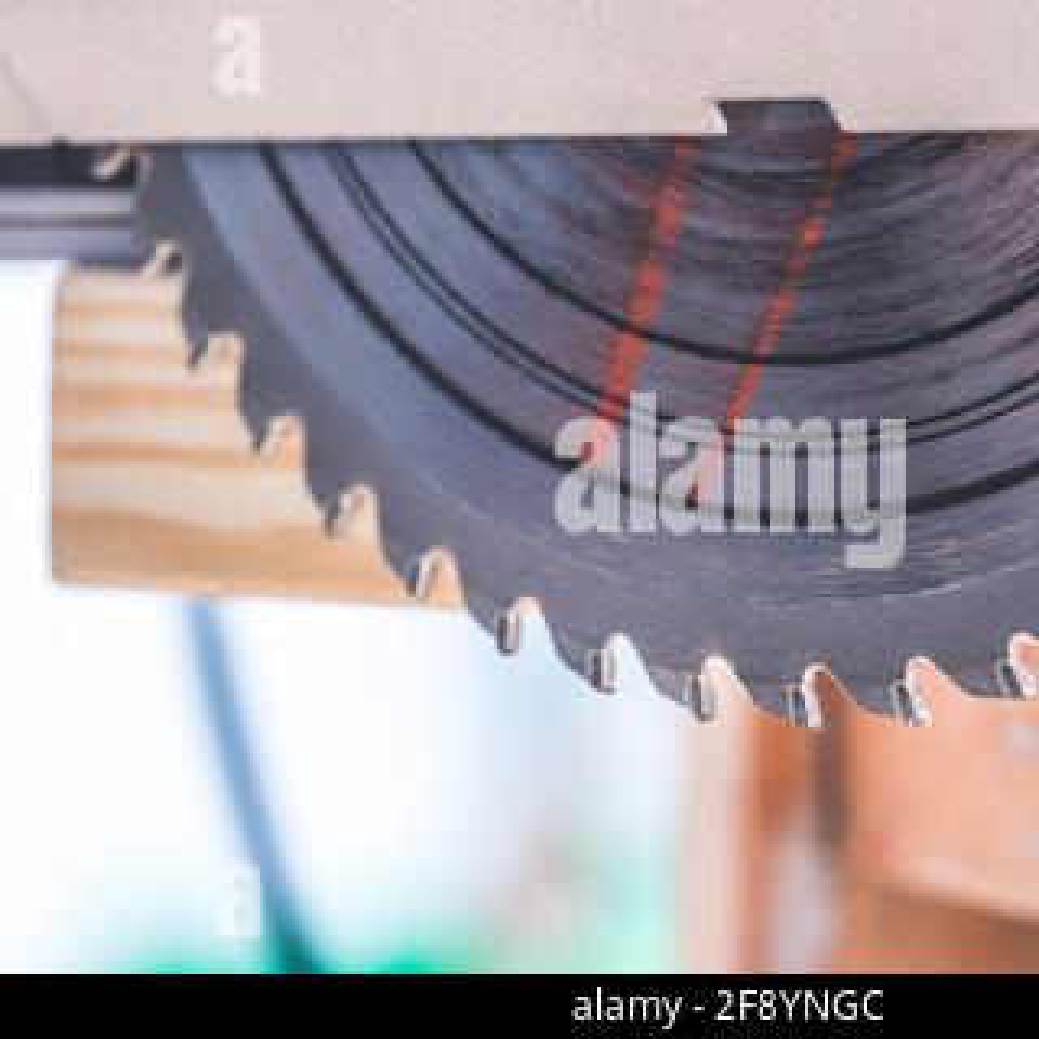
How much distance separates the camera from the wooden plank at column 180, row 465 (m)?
0.661 m.
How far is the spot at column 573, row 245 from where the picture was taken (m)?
0.590 m.
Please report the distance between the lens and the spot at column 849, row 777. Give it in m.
0.869 m.
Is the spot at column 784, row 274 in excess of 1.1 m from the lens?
No.
